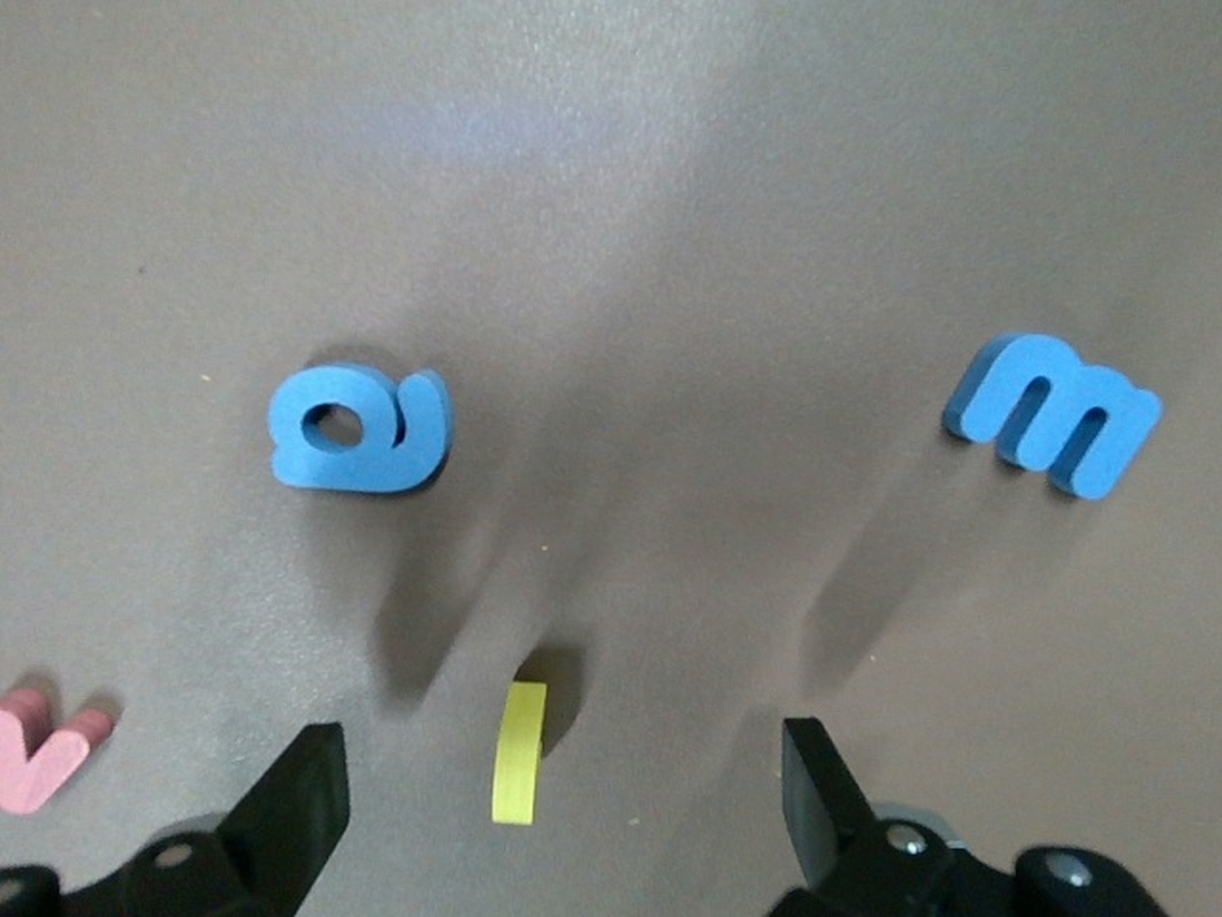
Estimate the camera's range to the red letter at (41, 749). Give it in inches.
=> 6.0
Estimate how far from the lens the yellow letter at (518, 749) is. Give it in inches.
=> 5.5
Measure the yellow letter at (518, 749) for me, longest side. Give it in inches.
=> 1.1
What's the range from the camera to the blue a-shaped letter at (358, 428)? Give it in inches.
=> 5.7
